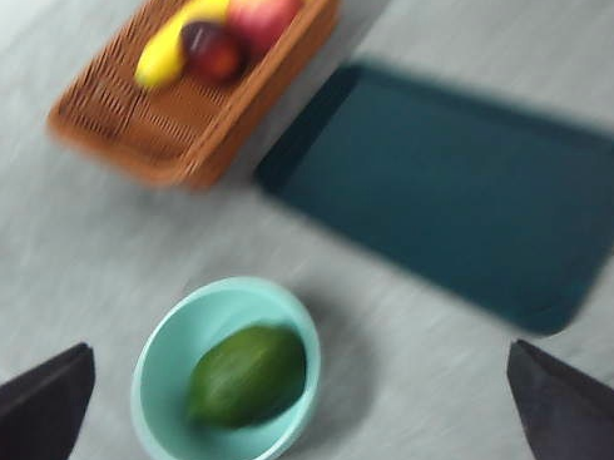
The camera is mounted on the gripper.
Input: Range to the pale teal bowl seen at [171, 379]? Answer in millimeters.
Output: 374
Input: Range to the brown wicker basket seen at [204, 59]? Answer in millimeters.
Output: 516
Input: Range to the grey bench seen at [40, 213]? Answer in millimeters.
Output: 552
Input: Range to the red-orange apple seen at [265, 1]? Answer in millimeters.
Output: 502
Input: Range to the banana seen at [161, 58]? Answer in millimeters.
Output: 547
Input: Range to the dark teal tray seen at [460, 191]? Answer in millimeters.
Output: 422
